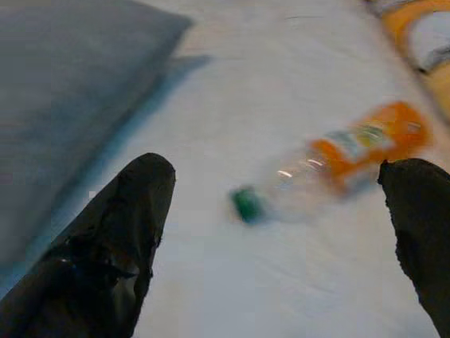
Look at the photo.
<question>If the box drawn around the bottle seen at (340,162) is expanded until it covers the green cap seen at (244,198) too, which vertical edge of the box stays where it was, the right or left one?</question>
<answer>Right</answer>
<question>Suppose you trimmed away the left half of the picture. Would most of the grey rectangular pillow seen at (82,56) remain?</question>
<answer>No</answer>
<question>From the camera's view, can you rule out the green cap seen at (244,198) being to the right of the bottle seen at (340,162)?</question>
<answer>Yes</answer>
